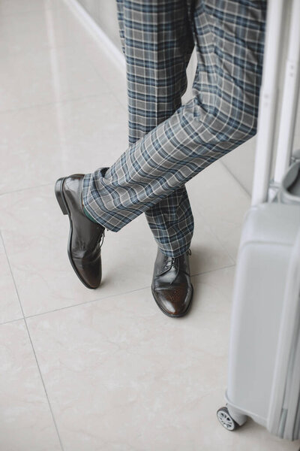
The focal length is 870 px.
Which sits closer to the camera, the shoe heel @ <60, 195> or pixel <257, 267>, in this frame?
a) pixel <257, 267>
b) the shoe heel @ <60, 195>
a)
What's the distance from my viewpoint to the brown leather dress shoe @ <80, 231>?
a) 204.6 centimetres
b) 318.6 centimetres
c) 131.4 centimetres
a)
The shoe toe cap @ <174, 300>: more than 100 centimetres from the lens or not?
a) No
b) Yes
b)
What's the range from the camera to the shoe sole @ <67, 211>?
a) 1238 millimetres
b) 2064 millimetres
b)
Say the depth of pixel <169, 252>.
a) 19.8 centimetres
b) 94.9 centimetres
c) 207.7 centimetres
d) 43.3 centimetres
c)
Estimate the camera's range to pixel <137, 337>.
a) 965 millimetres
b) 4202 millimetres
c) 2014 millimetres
c)
